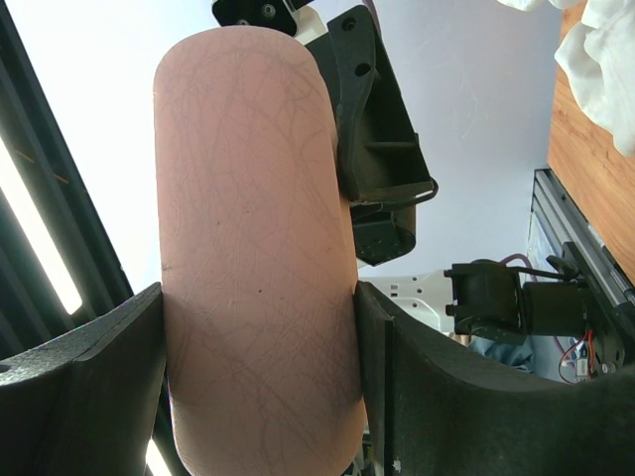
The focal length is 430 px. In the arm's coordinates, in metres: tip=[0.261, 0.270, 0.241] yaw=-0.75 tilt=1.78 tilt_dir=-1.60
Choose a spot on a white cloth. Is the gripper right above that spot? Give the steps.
White cloth: pixel (613, 54)
Going straight down, the gripper lands: right of the picture
Error right in the picture ≈ 0.209 m (as if seen from straight overhead; perspective puts the point's pixel left of the landing spot)
Error up in the picture ≈ -0.136 m
Picture right, in the arm's axes = (cos(yaw), sin(yaw)) = (cos(-0.75), sin(-0.75)) = (0.732, -0.682)
Picture up, in the arm's axes = (-sin(yaw), cos(yaw)) = (0.682, 0.732)
Move = error right × picture right + error up × picture up = 0.209 × (0.732, -0.682) + (-0.136) × (0.682, 0.732) = (0.060, -0.242) m
New position = tip + move = (0.261, 0.270) + (0.060, -0.242) = (0.321, 0.028) m
Length of the move = √(0.060² + (-0.242)²) = 0.249 m
Lined up (within 0.02 m)? 0.249 ≥ 0.02, so no
